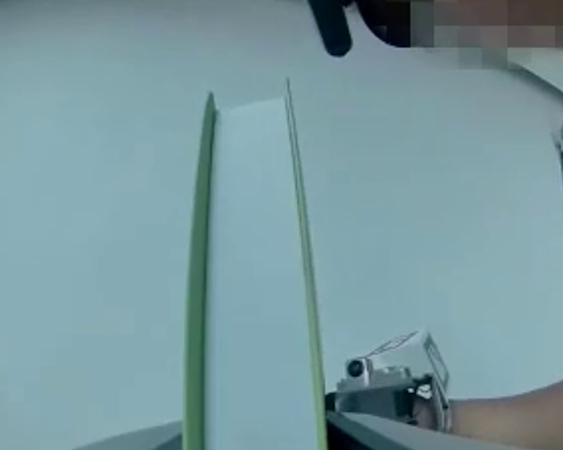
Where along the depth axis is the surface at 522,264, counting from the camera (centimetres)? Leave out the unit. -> 99.5
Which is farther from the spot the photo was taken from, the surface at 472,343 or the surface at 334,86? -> surface at 334,86
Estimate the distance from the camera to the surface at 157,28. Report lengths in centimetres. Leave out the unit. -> 113.4
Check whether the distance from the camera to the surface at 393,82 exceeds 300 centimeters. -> no
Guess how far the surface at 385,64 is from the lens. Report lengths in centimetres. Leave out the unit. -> 124.5
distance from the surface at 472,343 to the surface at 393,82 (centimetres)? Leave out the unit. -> 106.5
